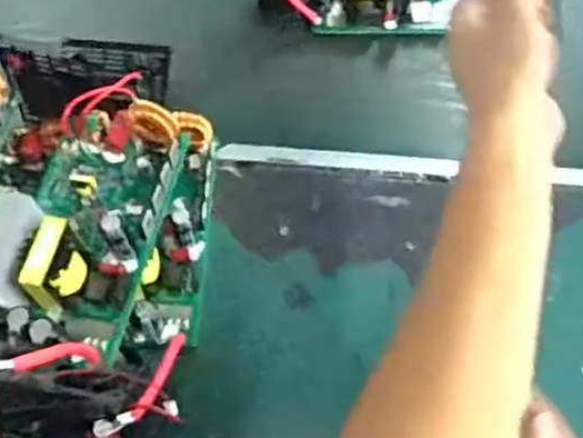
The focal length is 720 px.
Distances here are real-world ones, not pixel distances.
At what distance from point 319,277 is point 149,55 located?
24.9 centimetres

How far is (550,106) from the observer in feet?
1.353

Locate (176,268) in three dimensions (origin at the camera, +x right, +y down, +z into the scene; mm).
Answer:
(-89, 39, 552)

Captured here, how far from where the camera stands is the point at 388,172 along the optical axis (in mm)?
617

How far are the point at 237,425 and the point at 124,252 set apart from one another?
0.143m

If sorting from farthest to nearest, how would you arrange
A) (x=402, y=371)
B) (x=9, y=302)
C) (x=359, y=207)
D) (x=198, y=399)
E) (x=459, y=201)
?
1. (x=359, y=207)
2. (x=198, y=399)
3. (x=9, y=302)
4. (x=459, y=201)
5. (x=402, y=371)

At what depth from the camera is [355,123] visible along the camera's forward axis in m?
0.754

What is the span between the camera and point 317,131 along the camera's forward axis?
767mm

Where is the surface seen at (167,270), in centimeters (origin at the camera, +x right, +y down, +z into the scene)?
(-9.6, 4.0, 55.2)

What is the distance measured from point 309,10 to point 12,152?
0.301 metres

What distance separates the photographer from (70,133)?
541 mm

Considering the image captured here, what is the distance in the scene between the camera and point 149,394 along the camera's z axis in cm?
45.1

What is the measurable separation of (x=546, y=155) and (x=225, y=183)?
0.275m

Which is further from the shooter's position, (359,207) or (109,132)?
(359,207)

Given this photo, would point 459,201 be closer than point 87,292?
Yes

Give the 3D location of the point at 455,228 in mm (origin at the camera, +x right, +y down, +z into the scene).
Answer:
(89, 6, 394)

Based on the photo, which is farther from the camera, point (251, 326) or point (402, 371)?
point (251, 326)

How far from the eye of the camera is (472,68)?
43.4cm

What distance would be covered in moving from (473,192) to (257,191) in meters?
0.241

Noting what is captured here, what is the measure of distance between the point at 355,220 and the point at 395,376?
0.236 m

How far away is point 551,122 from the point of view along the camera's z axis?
1.350 feet

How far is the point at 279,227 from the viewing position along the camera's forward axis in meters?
0.583

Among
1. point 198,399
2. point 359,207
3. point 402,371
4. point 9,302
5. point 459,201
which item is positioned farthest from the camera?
point 359,207
